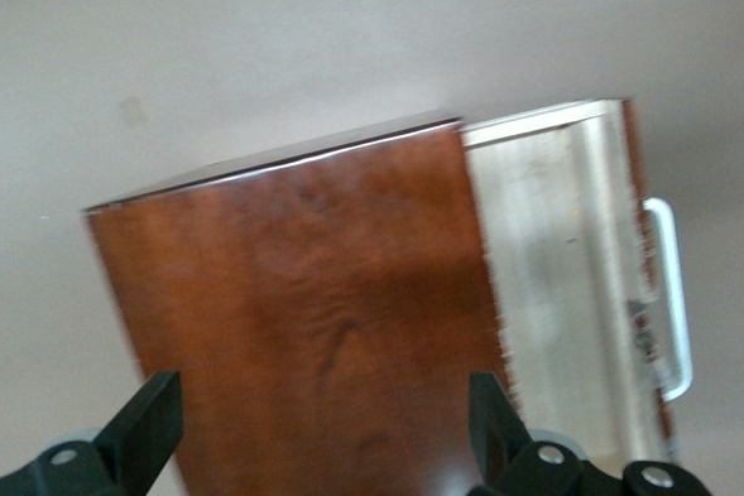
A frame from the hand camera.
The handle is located 33.6 centimetres from the end effector's fingertips.
